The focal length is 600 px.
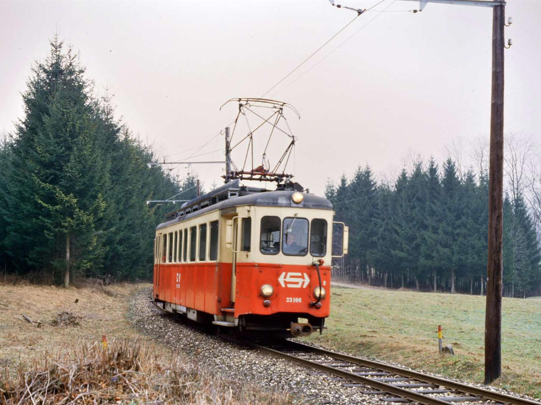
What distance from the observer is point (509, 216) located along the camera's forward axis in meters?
55.8

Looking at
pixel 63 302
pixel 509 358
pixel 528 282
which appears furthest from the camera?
pixel 528 282

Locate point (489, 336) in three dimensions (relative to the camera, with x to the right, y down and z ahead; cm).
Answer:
(359, 220, 997)

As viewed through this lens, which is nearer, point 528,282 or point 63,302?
point 63,302

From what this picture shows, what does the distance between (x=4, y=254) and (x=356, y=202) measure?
45.9m

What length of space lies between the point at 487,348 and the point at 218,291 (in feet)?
17.0

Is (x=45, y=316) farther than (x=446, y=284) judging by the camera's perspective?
No

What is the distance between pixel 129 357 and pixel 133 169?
38.1m

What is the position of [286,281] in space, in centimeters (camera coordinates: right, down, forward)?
(31, 151, 1151)

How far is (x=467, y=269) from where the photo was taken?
54.6 meters

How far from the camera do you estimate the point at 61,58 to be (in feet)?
102

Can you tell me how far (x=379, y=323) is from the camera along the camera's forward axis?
19602 mm

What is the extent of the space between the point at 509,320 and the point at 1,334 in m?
17.8

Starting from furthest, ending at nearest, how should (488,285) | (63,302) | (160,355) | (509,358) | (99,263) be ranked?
1. (99,263)
2. (63,302)
3. (509,358)
4. (488,285)
5. (160,355)

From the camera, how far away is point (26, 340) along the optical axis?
42.0 ft

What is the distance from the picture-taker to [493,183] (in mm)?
10104

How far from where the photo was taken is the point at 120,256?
3886cm

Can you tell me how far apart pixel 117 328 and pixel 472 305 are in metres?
20.7

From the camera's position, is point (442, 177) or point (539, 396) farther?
point (442, 177)

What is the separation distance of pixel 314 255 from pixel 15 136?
2402 cm

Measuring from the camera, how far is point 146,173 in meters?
52.1

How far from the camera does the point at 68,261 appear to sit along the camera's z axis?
27.6 m

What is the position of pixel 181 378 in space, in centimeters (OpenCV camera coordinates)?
(-98, 193, 659)
